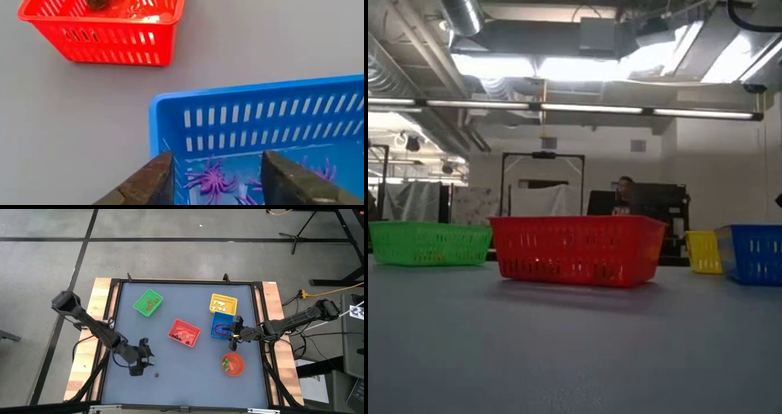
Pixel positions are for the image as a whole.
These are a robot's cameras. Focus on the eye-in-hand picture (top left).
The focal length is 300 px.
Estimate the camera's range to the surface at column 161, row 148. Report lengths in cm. ~15.0 cm
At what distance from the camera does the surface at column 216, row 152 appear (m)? ~0.194 m
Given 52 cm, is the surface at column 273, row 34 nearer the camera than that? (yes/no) yes
